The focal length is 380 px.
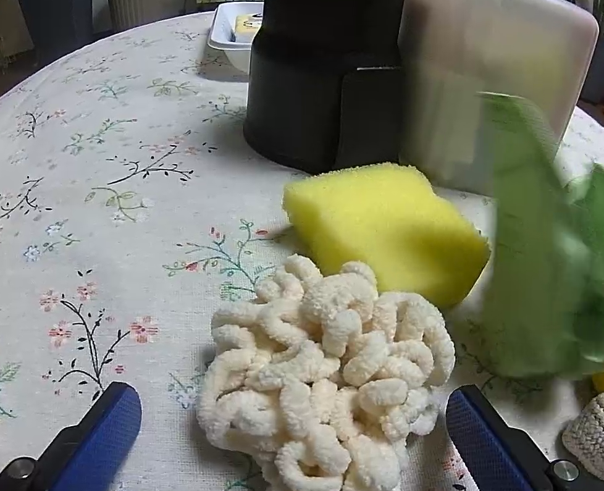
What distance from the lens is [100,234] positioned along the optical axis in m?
0.15

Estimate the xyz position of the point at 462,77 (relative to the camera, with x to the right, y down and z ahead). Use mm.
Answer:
(77, -83, 161)

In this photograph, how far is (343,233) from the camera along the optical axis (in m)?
0.14

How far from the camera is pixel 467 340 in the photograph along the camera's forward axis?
0.446 feet

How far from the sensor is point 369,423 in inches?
3.38

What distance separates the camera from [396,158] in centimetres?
20.7

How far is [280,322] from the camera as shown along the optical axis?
3.98 inches

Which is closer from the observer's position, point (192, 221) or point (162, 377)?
point (162, 377)

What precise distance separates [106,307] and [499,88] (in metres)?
0.20

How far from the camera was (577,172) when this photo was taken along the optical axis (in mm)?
251

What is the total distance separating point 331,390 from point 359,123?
0.14m

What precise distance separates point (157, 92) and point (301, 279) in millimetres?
215

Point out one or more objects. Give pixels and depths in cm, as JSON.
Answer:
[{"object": "frosted container", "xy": [493, 72], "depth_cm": 15.4}]

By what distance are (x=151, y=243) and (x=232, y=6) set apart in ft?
1.15

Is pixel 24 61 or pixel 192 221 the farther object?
pixel 24 61

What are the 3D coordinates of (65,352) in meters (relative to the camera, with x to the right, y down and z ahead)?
(-0.086, 0.037, 0.115)

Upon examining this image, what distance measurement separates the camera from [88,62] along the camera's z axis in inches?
12.26
